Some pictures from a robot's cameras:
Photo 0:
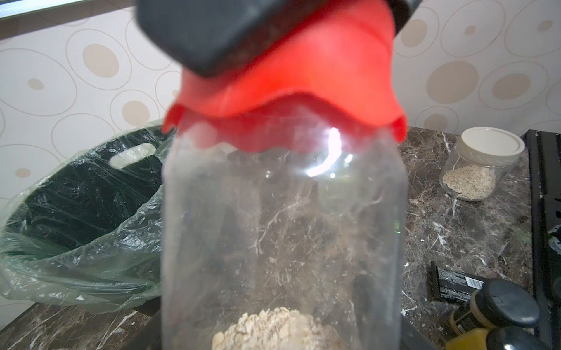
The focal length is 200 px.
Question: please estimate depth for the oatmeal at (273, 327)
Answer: ~5cm

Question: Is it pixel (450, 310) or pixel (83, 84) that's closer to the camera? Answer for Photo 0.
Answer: Pixel (450, 310)

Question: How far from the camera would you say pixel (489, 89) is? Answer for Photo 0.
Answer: ~49cm

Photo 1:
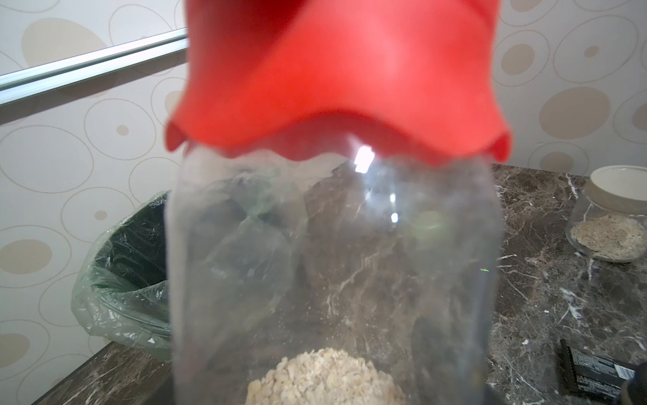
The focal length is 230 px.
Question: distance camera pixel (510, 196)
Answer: ~50cm

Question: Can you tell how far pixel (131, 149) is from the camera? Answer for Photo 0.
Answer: ~30cm

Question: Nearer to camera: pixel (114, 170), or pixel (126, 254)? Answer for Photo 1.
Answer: Pixel (126, 254)

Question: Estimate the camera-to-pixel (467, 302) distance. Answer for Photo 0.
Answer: ~24cm

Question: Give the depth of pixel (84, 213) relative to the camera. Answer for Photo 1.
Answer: ~43cm

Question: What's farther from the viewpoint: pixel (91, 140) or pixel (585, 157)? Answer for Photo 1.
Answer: Pixel (585, 157)

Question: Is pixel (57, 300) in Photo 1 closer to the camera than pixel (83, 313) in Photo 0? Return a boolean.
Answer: False

